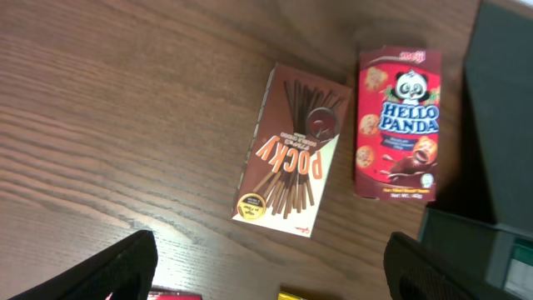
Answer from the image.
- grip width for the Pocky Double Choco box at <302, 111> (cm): 7.6
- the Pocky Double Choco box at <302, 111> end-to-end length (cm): 14.7
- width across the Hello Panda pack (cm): 7.3
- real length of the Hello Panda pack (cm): 13.9
